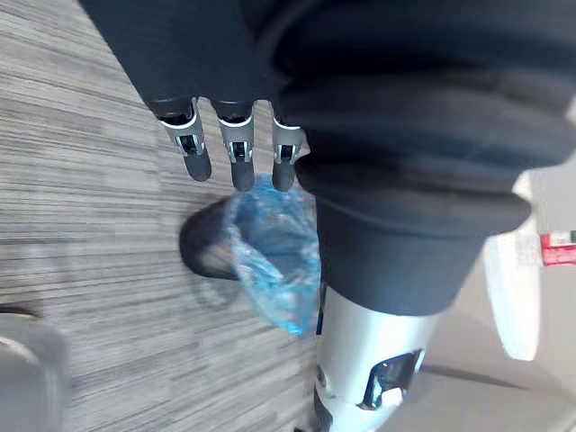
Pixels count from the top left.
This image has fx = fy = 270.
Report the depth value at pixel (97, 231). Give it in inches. 19.6
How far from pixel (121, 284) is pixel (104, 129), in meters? 0.295
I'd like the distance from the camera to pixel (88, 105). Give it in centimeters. 49.8
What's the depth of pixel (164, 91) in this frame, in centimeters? 8.2
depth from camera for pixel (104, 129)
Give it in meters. 0.513
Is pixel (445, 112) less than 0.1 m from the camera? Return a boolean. True
